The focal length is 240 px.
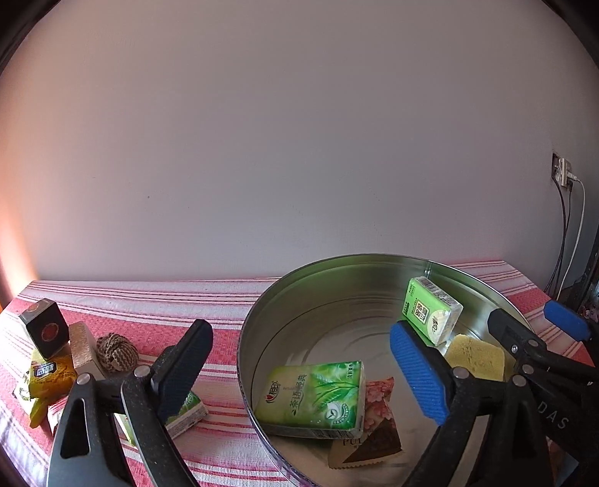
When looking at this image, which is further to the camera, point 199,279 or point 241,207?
point 199,279

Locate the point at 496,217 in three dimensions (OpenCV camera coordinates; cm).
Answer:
(40.8, -6.0, 36.5)

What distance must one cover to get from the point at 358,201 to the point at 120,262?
16.15 inches

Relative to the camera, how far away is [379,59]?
0.25m

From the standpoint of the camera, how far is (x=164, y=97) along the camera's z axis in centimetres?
24.6

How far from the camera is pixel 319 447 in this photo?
4.59 inches

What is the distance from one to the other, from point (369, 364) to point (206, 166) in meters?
0.31

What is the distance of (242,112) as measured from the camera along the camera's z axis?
0.27 m

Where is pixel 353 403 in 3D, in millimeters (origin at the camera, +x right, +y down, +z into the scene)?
(32, 93, 113)

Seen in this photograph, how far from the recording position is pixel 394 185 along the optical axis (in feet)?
1.07

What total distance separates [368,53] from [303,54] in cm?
9.2

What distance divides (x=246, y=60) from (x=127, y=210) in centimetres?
28.3

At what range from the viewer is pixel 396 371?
18.8 cm

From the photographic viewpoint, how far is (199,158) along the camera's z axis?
28.8 cm

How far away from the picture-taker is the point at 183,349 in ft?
0.27

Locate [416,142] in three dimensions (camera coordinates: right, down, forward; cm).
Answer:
(17.4, -15.2, 30.4)

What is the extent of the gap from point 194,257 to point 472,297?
387 millimetres

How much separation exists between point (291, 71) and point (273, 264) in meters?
0.28

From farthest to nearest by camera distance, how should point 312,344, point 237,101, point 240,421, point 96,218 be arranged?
point 96,218, point 237,101, point 312,344, point 240,421

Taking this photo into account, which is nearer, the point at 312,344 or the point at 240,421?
the point at 240,421

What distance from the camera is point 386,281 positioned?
0.897ft

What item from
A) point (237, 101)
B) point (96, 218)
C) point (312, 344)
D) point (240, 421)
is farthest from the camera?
point (96, 218)

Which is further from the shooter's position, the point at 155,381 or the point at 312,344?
the point at 312,344
